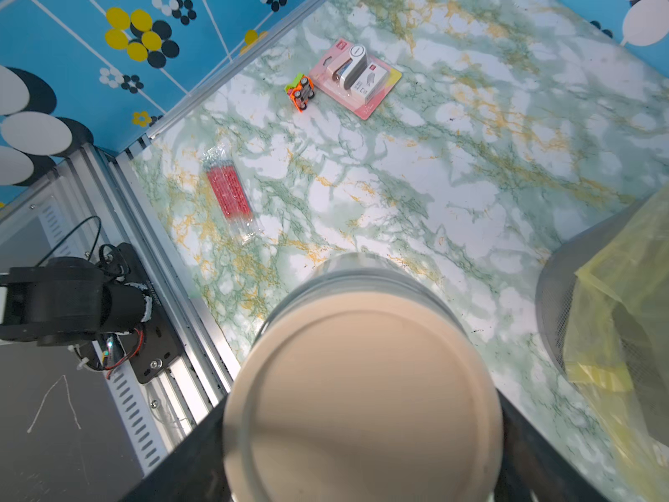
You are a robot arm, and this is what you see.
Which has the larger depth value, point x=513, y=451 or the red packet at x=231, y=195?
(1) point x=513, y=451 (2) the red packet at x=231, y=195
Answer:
2
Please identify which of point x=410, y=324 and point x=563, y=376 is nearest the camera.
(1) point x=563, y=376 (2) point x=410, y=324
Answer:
2
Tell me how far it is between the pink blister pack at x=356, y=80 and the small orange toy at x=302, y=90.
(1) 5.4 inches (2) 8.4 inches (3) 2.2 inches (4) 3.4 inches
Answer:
4
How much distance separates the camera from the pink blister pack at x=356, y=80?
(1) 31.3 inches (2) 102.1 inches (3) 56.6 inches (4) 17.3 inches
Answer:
4
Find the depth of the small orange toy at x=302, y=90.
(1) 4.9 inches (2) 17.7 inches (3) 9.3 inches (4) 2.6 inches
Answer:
2
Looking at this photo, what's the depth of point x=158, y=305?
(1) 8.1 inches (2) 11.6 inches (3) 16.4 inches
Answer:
3
